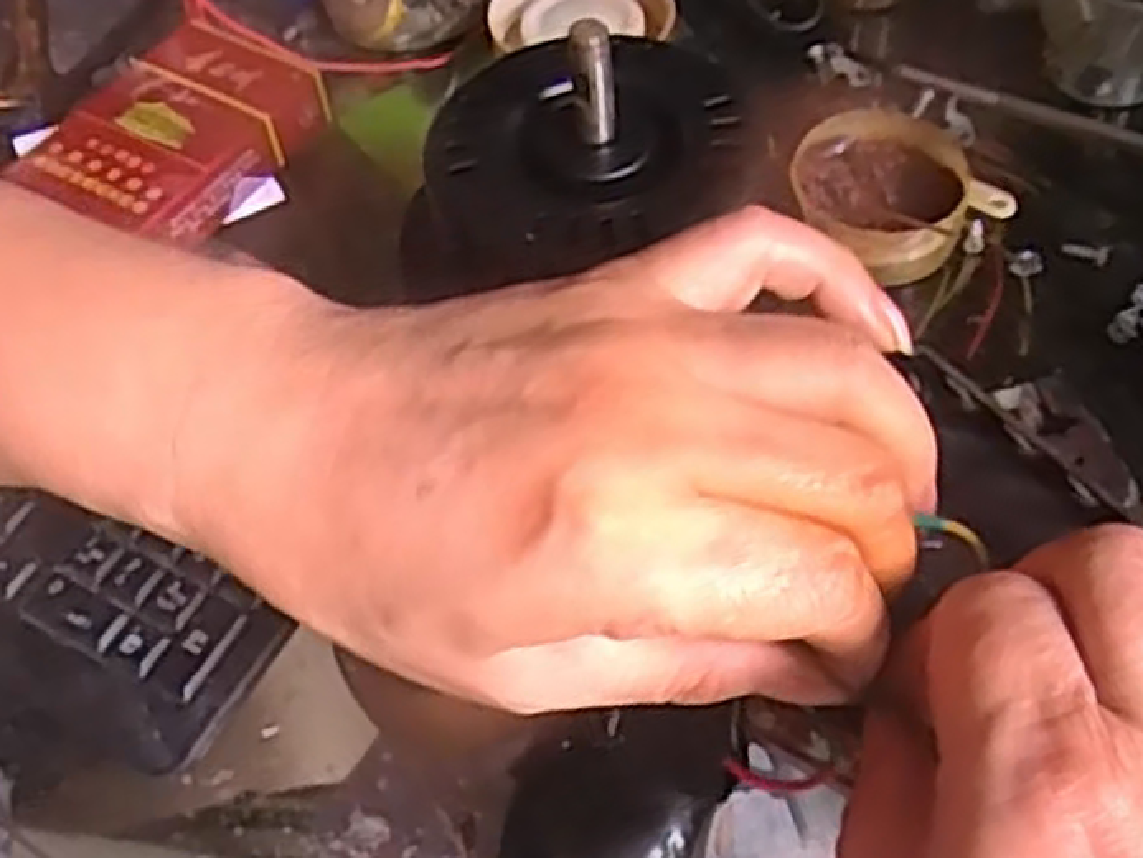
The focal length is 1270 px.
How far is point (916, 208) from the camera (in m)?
0.39
